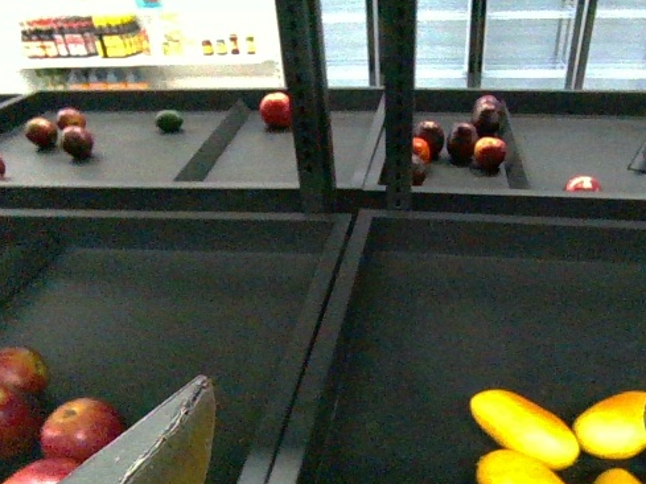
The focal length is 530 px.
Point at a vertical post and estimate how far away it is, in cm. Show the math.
Pixel: (300, 77)
Endpoints: (287, 86), (322, 83)
Size in pixels = sqrt((322 - 287)^2 + (86 - 83)^2) = 35 px
True size ≈ 5.2 cm
Depth = focal length * true size / size in pixels = 530 * 5.2 / 35 = 78.7 cm
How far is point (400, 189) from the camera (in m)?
0.871
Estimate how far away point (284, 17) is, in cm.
71.9
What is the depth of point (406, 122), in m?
0.810
